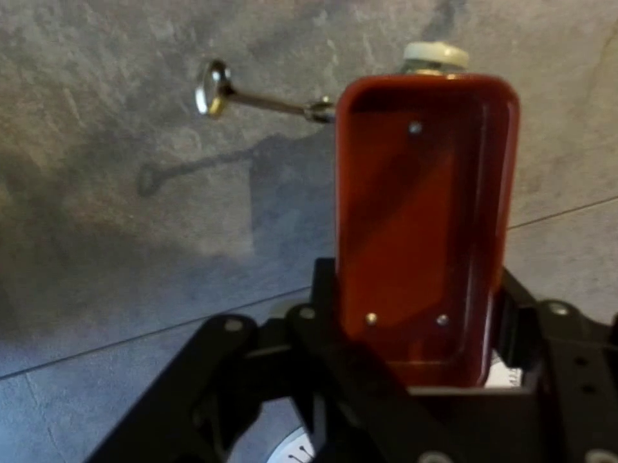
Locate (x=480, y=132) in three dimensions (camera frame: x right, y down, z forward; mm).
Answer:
(54, -31, 147)

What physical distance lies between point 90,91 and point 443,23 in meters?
0.14

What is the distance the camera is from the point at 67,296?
8.31 inches

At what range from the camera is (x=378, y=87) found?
0.13 metres

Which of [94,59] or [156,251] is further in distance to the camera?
[156,251]

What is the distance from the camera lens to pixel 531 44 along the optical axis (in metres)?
0.18

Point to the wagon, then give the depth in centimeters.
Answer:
(411, 218), 15.6 centimeters

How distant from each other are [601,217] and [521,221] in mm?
35

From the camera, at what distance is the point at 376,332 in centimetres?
16.7

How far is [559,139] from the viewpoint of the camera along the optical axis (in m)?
0.19

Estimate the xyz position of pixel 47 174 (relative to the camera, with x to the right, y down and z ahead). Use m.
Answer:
(-0.107, -0.023, 0.195)

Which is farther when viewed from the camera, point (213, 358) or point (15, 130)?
point (15, 130)

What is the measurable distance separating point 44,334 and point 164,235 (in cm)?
7.5

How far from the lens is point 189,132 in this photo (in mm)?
190

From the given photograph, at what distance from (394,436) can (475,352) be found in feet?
0.32

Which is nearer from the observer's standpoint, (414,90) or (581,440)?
(581,440)

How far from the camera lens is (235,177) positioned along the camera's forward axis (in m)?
0.20

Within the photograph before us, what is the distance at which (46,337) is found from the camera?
0.711 ft
